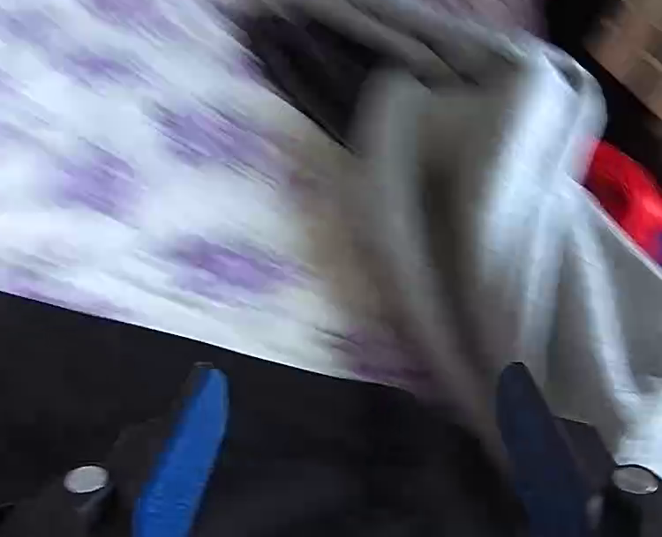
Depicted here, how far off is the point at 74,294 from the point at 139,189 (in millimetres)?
67

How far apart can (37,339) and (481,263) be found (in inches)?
6.78

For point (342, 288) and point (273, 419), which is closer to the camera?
point (273, 419)

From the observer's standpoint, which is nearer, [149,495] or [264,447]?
[149,495]

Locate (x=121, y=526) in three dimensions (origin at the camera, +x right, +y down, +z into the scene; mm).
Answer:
(-32, 39, 71)

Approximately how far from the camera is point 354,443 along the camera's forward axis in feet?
0.57

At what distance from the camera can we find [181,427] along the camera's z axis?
9.3cm

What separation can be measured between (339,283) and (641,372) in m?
0.13

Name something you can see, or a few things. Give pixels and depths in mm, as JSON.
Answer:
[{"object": "grey-white garment", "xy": [537, 217], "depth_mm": 239}]

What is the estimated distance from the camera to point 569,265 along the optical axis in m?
0.22

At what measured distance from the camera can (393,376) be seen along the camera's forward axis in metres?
0.22

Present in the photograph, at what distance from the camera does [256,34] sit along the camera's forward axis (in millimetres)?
370

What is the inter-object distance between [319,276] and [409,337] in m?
0.05

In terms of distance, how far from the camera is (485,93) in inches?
11.81

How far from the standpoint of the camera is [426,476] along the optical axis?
170 mm

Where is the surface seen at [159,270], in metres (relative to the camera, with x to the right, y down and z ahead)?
(-0.067, 0.001, 0.207)

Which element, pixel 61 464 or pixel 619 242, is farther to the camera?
pixel 619 242

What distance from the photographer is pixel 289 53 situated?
0.36 metres
